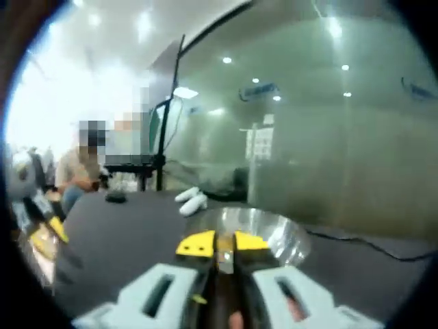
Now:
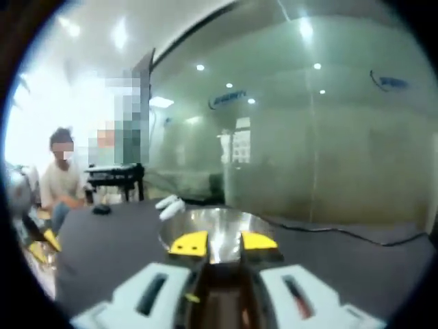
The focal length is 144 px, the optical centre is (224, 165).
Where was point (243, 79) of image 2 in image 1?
[272, 74]
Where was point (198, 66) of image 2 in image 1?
[225, 59]
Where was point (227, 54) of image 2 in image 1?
[256, 48]
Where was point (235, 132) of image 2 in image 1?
[260, 128]
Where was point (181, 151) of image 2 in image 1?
[205, 142]
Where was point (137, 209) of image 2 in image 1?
[155, 200]
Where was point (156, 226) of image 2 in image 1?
[174, 219]
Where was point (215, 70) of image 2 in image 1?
[243, 64]
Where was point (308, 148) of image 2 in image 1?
[337, 150]
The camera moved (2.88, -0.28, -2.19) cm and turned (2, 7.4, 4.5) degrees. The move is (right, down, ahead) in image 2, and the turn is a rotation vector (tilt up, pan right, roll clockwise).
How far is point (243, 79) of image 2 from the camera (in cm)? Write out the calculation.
Same point in image 1: (272, 74)
Lens distortion: too large to triangulate
Depth ≈ 60.7 cm
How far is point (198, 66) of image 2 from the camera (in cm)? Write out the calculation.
Same point in image 1: (225, 59)
Lens distortion: too large to triangulate
Depth ≈ 82.2 cm
